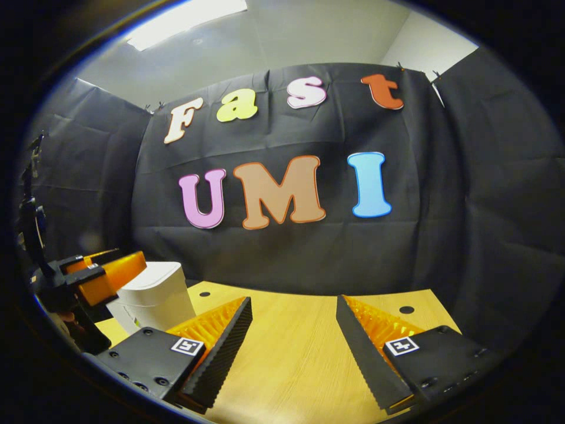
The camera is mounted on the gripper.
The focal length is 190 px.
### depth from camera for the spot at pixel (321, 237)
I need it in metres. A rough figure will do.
0.76 m

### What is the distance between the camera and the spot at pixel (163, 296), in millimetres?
281 mm

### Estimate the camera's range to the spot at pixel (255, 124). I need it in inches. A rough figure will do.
33 in

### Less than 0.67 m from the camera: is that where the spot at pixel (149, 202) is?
nope

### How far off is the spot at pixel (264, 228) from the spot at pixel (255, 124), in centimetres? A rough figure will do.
56 cm

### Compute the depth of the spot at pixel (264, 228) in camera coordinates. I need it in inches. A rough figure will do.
32 in

